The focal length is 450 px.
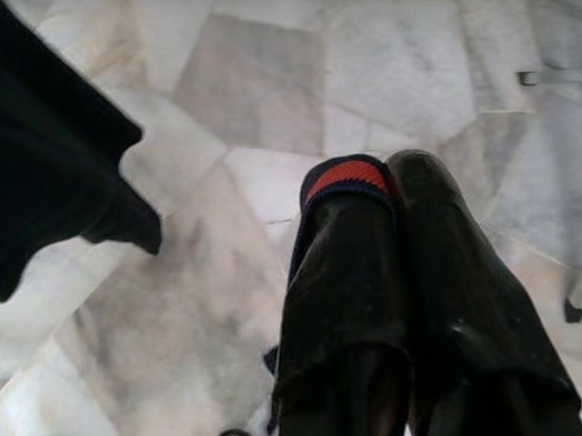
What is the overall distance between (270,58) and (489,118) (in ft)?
1.307

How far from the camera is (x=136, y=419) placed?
64.9 cm

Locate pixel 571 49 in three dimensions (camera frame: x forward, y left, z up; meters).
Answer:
(0.783, -0.516, 0.310)

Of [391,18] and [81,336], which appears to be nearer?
[81,336]

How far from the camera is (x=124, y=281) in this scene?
69.7 centimetres

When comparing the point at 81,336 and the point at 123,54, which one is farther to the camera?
the point at 123,54

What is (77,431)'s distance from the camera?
0.648m

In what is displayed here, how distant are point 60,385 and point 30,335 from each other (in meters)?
0.088

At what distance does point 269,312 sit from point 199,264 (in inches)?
5.12

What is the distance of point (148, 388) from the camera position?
2.158 ft

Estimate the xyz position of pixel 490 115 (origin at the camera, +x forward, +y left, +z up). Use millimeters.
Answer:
(749, -344, 176)

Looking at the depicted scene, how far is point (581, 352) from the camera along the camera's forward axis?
64.6 cm

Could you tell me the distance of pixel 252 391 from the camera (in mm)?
652

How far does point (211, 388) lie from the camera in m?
0.655

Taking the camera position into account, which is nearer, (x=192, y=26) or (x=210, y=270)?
(x=210, y=270)

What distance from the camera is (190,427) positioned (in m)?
0.643

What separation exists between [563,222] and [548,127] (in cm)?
17.1

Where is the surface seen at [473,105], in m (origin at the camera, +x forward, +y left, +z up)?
(0.755, -0.318, 0.195)

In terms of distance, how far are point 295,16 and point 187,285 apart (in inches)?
20.51

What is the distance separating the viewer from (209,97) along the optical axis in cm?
78.0

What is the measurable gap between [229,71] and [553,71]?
58.2 cm
